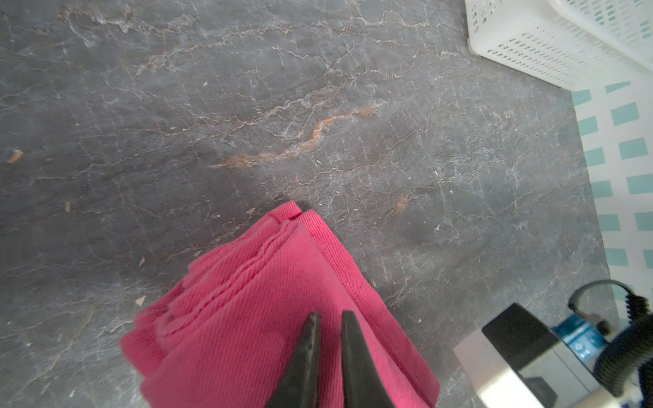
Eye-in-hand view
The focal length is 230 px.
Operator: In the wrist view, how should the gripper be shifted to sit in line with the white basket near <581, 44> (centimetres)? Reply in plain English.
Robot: The offset is 30 centimeters right and 12 centimeters up.
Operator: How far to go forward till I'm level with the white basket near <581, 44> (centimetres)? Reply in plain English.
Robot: It's 26 centimeters.
